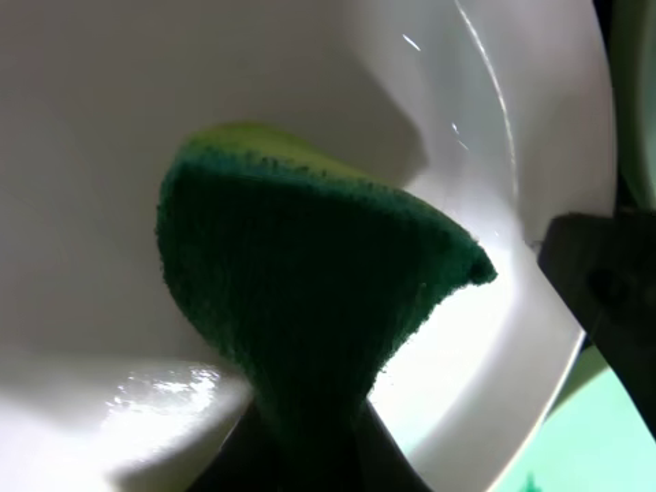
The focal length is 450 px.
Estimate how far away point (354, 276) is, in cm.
7.0
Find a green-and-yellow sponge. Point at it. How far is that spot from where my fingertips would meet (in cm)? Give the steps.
Where the fingertips would meet: pixel (305, 403), depth ≈ 9.5 cm
Green-and-yellow sponge: pixel (306, 274), depth ≈ 6.9 cm
Forward = object depth − fingertip depth = 6.9 − 9.5 = -2.6 cm
Right of the fingertips ≈ 0.0 cm
Down from the fingertips ≈ -2.9 cm
Distance = √(forward² + right² + down²) = √((-2.6)² + 0.0² + (-2.9)²) = 3.9 cm
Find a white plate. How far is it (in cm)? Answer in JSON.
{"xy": [32, 178], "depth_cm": 8.2}
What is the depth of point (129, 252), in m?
0.092
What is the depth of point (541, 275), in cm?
11.7
